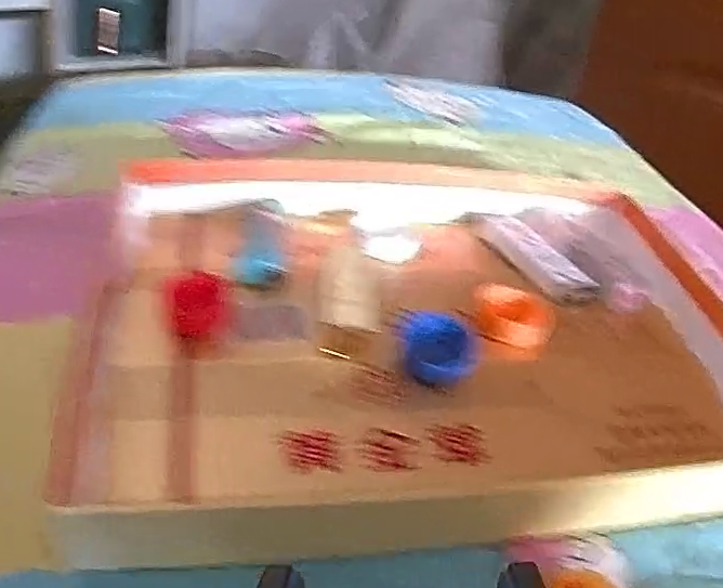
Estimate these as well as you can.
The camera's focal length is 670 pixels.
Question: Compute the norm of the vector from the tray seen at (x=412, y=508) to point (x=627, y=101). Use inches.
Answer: Approximately 38.2 inches

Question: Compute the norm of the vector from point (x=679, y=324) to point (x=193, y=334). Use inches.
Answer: Approximately 9.9 inches

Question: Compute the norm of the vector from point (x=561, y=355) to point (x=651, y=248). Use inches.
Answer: Approximately 4.8 inches

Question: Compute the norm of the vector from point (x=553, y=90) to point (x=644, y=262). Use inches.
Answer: Approximately 52.2 inches

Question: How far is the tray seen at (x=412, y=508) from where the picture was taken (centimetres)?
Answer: Approximately 18.8 centimetres

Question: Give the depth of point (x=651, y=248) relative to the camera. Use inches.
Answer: Approximately 14.5 inches

